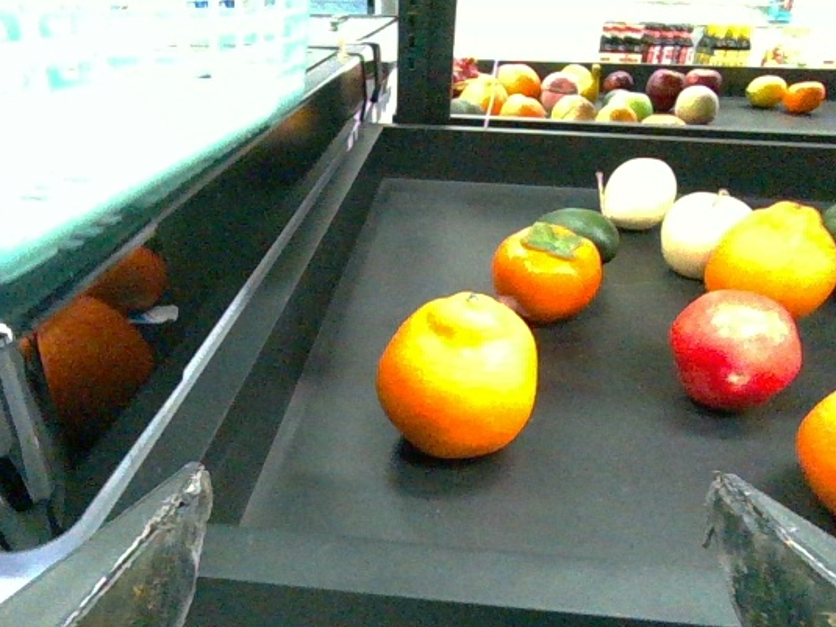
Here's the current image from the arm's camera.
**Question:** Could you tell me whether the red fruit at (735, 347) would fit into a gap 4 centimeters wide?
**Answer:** Nope.

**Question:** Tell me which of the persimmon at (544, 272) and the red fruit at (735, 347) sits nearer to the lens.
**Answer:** The red fruit.

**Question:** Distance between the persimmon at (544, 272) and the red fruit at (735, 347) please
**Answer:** 6.2 inches.

